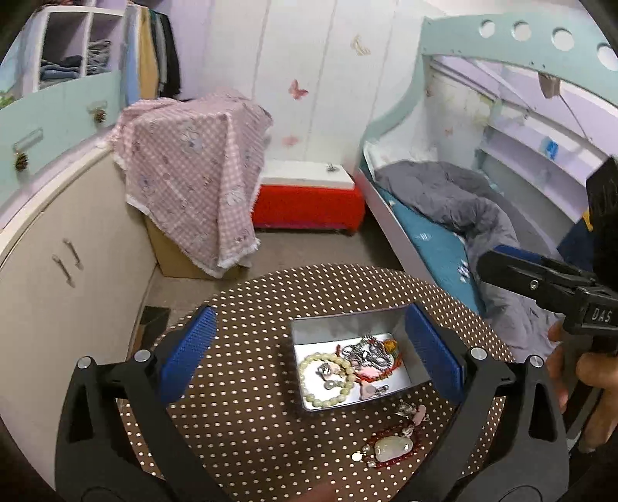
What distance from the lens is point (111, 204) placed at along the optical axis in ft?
2.10

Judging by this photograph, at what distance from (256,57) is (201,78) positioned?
35.1cm

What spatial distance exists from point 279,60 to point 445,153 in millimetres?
1454

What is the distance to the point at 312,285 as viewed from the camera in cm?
34.6

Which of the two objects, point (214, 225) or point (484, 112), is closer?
point (214, 225)

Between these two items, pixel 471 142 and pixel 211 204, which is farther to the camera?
pixel 471 142

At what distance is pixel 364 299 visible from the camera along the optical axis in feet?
1.10

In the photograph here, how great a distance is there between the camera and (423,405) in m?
0.21

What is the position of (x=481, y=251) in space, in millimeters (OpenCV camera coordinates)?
(724, 53, 827)

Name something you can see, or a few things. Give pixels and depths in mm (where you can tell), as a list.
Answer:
- pale green bead bracelet [326,380]
- round brown polka-dot table [247,390]: 213 mm
- red chest [309,200]: 1398 mm
- pale stone pendant [391,448]
- grey metal box [339,326]: 246 mm
- silver chain [363,350]

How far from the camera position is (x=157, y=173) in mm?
765

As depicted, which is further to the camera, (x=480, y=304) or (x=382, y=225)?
(x=382, y=225)

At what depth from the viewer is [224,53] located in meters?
1.04

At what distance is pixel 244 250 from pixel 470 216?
3.451 ft

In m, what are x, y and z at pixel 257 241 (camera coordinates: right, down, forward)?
(-0.222, 0.008, 0.998)

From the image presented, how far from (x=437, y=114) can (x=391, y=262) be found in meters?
1.18

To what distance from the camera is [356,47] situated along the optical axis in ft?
3.71

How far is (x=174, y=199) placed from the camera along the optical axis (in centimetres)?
83.5
